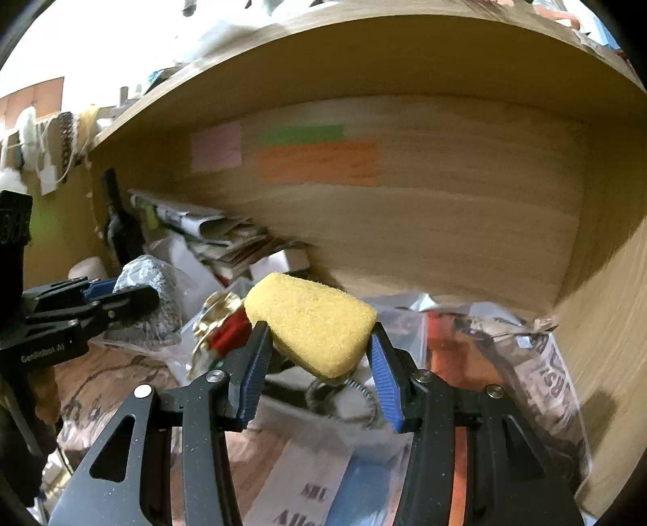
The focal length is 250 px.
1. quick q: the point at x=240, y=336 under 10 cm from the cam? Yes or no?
No
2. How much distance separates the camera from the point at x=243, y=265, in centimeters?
~39.0 cm
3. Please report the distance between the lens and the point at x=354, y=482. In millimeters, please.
~158 mm
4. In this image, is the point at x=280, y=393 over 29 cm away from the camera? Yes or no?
No
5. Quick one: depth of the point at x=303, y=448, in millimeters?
~194 mm
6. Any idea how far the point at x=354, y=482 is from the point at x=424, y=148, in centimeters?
~37.8 cm
